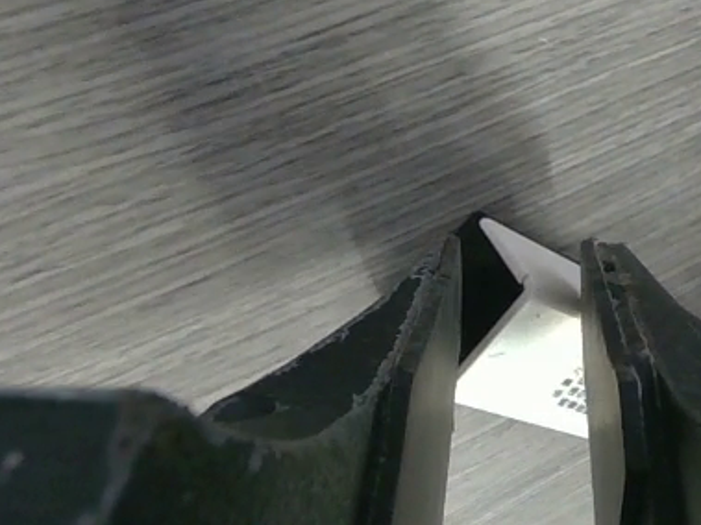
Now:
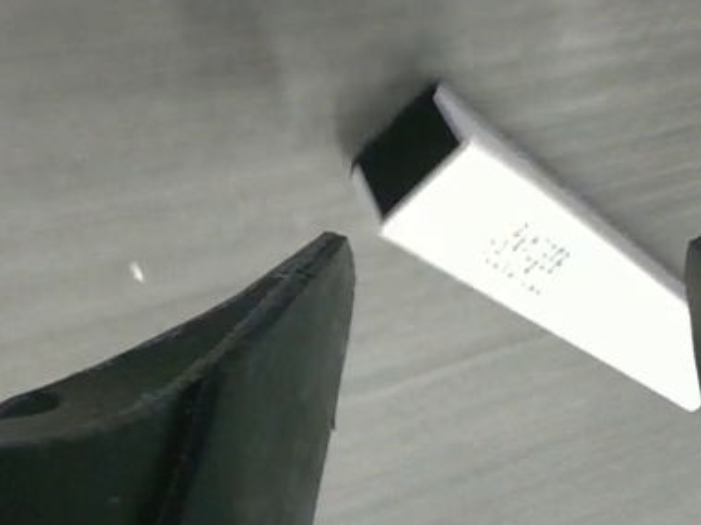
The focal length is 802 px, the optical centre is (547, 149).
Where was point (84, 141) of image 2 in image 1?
hidden
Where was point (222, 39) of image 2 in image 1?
[155, 272]
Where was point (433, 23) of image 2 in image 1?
[397, 186]
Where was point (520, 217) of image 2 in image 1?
[542, 379]
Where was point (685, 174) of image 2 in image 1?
out of view
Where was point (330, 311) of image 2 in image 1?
on the gripper
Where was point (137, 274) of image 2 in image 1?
hidden
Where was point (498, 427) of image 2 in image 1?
out of view
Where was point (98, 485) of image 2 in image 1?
on the gripper
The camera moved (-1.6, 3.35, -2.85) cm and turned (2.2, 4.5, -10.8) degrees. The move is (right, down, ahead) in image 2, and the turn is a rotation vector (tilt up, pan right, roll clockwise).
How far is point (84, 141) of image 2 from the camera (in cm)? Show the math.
Same point in image 1: hidden, so can't triangulate
Depth ≈ 15.6 cm
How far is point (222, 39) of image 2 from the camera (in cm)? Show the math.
Same point in image 1: (155, 272)
Lens distortion: small
Corrected for the turn = (155, 272) rotated by (-2.2, -4.5, 10.8) degrees = (52, 224)
Disparity in y = 224 − 39 = 185 px
Pixels from centre = 224 − 149 = 75 px
Depth = (focal length × move down − pixels from centre × move ahead) / disparity = (802 × 3.35 − 75 × (-2.85)) / 185 = (2686.7 − (-213.75)) / 185 = 2900.45 / 185 = 15.7 cm
